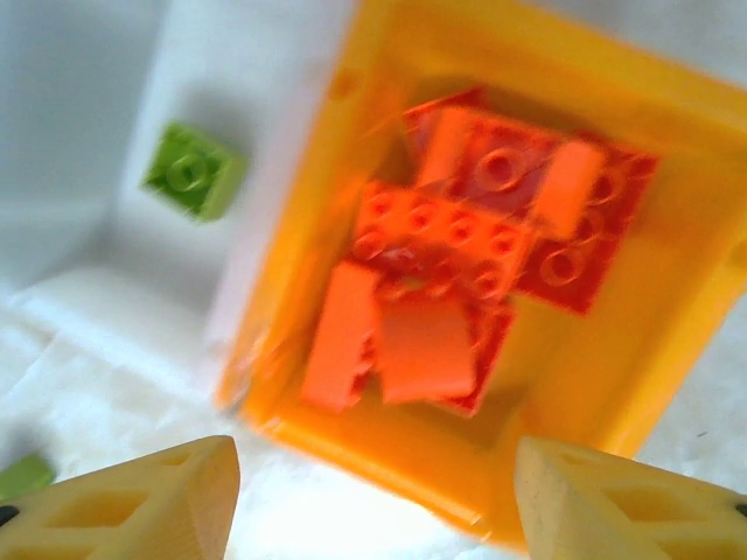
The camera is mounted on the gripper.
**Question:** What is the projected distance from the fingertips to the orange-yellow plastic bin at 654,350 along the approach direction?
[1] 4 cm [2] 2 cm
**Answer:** [1] 4 cm

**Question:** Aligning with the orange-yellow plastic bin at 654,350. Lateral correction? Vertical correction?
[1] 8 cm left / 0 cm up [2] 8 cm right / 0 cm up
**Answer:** [2] 8 cm right / 0 cm up

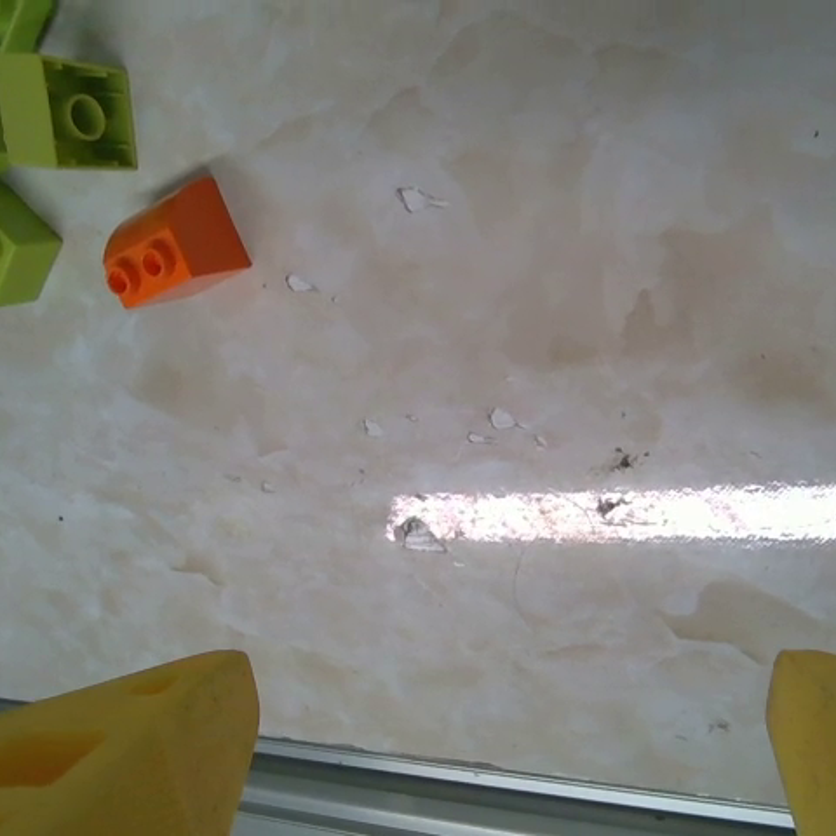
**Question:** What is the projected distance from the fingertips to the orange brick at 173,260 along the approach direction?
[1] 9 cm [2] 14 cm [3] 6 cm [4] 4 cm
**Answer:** [2] 14 cm

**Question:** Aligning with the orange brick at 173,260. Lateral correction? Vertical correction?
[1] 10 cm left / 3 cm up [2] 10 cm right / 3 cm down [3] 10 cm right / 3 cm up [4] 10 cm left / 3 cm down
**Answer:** [1] 10 cm left / 3 cm up

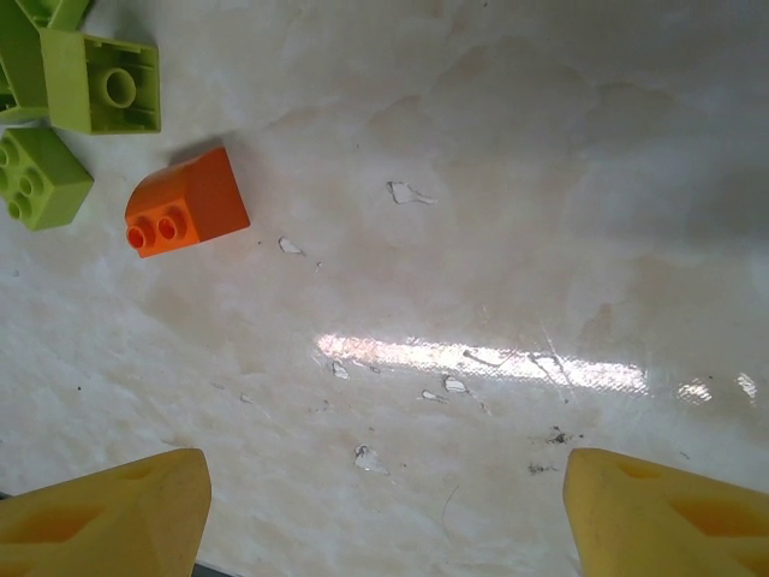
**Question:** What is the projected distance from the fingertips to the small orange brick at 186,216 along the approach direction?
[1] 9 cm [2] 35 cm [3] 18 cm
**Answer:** [1] 9 cm

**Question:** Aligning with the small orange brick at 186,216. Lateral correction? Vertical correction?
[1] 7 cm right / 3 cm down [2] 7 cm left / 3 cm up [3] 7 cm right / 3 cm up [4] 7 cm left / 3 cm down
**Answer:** [2] 7 cm left / 3 cm up

